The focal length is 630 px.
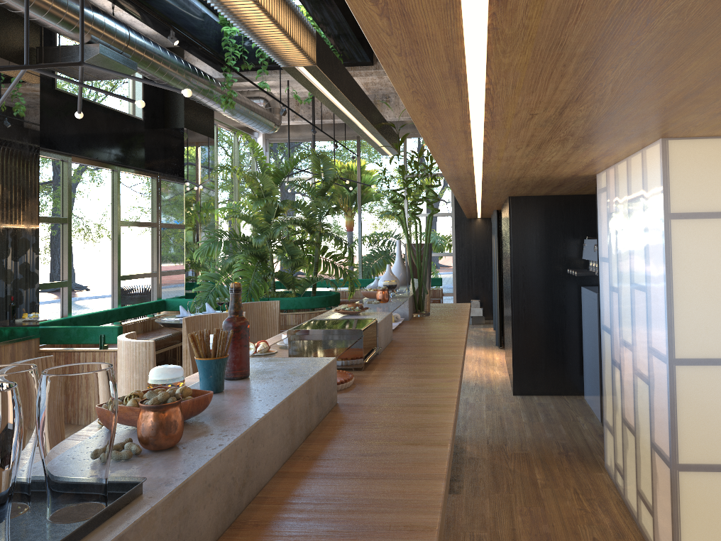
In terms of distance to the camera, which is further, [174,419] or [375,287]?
[375,287]

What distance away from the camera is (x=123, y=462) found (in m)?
1.20

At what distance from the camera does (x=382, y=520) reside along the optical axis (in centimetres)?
125

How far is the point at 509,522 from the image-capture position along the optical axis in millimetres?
3581

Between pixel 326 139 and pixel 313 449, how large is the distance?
11.8 metres

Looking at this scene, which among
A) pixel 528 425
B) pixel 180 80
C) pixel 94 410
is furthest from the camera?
pixel 180 80

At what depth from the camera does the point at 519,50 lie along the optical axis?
4.66 feet

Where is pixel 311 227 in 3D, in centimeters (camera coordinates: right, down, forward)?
(-71, -64, 943)

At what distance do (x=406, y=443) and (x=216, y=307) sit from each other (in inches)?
301

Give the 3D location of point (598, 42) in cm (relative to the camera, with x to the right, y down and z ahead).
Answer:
(54, -52, 135)

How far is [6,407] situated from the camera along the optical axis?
845 millimetres

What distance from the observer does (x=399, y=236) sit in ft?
42.4

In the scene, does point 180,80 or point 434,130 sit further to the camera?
point 180,80

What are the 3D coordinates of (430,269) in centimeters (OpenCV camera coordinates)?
(50, -1, 447)

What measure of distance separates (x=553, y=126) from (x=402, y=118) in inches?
388

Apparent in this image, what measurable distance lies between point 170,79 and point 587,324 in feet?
17.8

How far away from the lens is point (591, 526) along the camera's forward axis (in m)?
3.47

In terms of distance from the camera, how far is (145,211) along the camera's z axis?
9027 mm

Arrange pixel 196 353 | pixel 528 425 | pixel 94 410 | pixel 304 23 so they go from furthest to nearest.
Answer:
1. pixel 528 425
2. pixel 304 23
3. pixel 196 353
4. pixel 94 410

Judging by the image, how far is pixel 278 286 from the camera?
12941mm

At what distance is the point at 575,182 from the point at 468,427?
2.24 m

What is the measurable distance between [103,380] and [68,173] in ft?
23.2

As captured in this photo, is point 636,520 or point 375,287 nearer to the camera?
point 636,520
